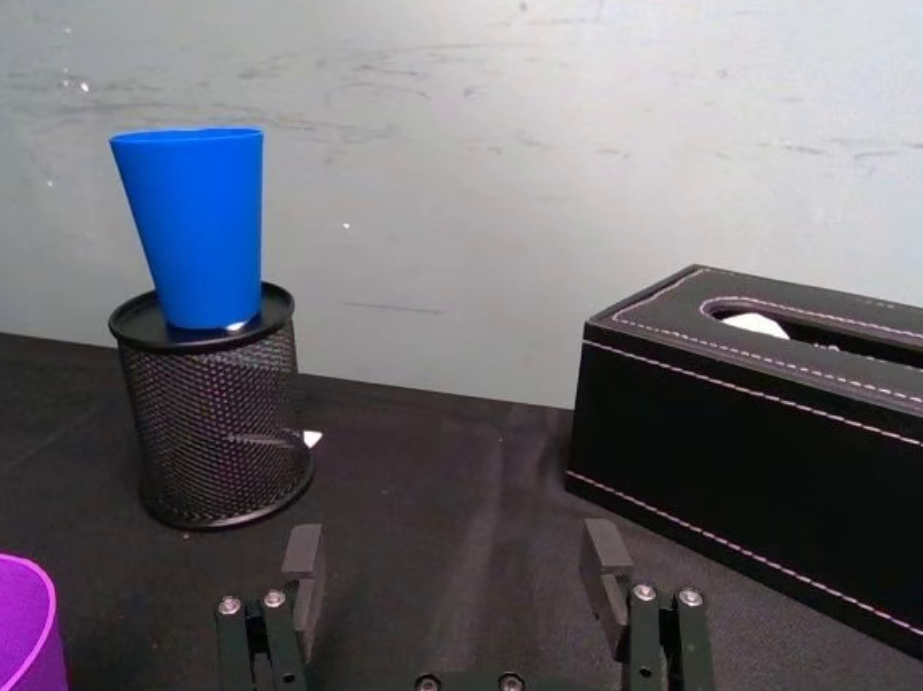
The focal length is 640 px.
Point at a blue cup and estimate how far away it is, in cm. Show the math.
Position in the image: (190, 181)
Edge pixels: (137, 227), (260, 227)
Span in pixels = 260 − 137 = 123 px
Physical span ≈ 5.1 cm
Distance = focal length × physical span ÷ span in pixels = 640 × 5.1 ÷ 123 = 26.5 cm
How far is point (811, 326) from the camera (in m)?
0.300
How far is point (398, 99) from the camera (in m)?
0.628
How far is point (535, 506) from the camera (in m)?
0.319
